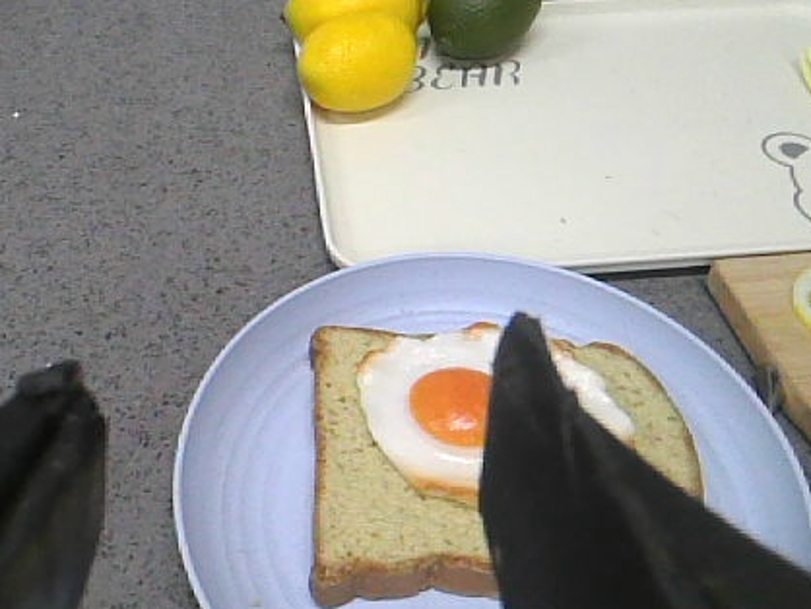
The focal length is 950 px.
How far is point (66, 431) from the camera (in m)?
0.10
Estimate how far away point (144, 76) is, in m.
0.61
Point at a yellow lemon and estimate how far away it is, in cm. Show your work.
Pixel: (356, 61)
Edges: (297, 62), (414, 62)
Span in pixels = 414 - 297 = 117 px
Physical span ~ 6.8 cm
Depth = focal length * physical span / span in pixels = 950 * 6.8 / 117 = 55.2 cm
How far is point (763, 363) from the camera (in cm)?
40.6
